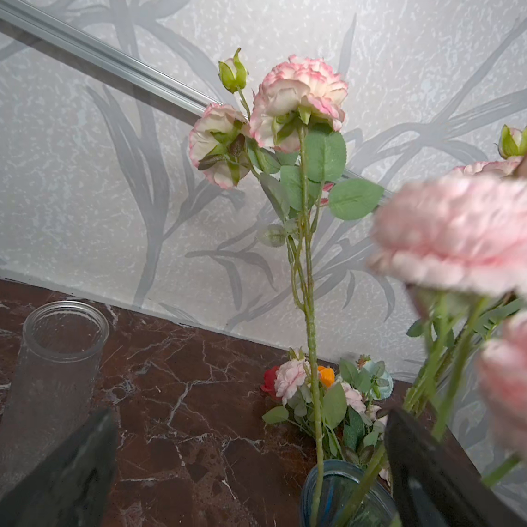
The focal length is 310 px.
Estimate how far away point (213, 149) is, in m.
0.320
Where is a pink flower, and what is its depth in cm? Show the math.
Position in the image: (305, 83)
Edges: (254, 98), (340, 107)
Span in pixels = √((340 - 254)² + (107 - 98)²) = 86 px
True span ≈ 7.2 cm
Distance from the camera = focal length · true span / span in pixels = 310 · 7.2 / 86 = 26.0 cm
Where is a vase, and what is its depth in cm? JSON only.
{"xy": [382, 500], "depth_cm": 25.1}
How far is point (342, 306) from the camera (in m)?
0.737
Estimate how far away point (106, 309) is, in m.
0.588
